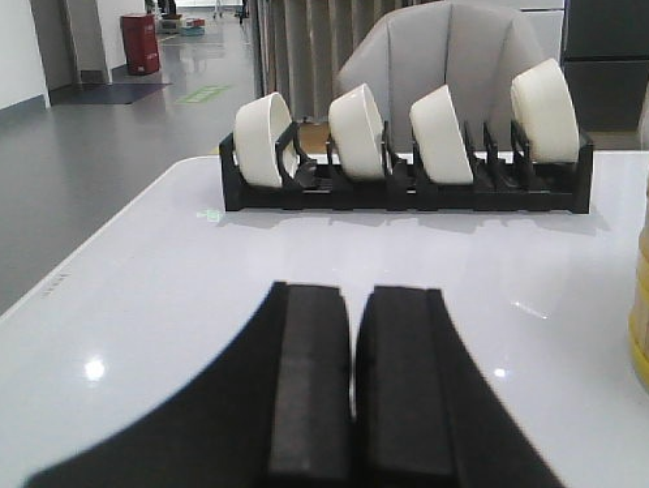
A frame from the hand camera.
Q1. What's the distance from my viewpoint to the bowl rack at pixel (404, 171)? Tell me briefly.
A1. The bowl rack at pixel (404, 171) sits about 75.4 cm away.

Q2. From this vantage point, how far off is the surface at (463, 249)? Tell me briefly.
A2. Looks like 61.4 cm.

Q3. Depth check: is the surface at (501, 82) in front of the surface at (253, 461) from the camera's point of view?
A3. No.

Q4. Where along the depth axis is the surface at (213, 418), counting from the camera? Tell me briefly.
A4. 8.0 cm.

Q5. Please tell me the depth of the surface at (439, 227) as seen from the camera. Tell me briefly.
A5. 66.1 cm.

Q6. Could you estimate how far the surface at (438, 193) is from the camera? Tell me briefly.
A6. Depth: 69.3 cm.

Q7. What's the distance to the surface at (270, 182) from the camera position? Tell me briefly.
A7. Its depth is about 71.7 cm.

